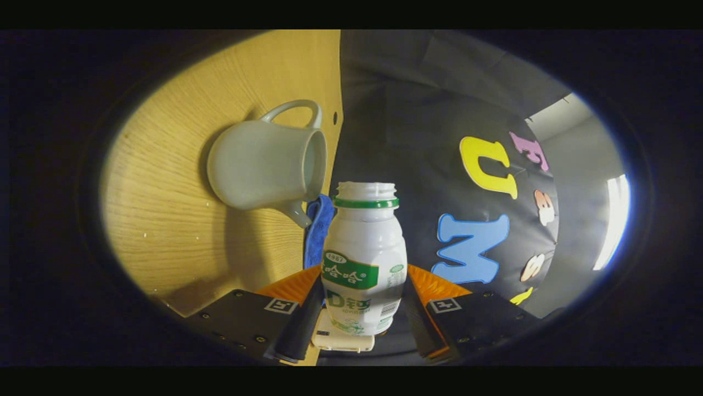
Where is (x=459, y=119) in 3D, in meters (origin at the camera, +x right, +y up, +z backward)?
(0.451, 0.438, -0.458)

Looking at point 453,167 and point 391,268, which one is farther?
point 453,167

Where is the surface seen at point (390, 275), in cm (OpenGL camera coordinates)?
(2.4, -4.7, -9.7)

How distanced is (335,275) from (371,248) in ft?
0.103

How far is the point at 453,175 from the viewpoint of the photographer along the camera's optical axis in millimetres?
497

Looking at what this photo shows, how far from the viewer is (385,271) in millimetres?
94

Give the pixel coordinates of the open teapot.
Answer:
(263, 165)

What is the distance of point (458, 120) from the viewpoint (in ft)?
1.511

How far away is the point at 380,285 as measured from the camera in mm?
95

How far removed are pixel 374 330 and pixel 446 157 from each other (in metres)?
0.607

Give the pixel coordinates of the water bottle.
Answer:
(364, 258)

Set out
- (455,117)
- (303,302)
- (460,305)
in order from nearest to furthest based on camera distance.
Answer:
(460,305) < (303,302) < (455,117)

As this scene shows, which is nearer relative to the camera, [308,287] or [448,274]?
[308,287]

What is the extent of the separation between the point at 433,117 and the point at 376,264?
0.673 metres

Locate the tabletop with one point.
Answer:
[165,220]

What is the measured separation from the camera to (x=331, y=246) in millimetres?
100

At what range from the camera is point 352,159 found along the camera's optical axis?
0.558 m

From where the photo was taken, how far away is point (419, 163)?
0.519 meters

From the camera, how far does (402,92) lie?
465 mm

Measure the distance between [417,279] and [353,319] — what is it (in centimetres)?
6.0
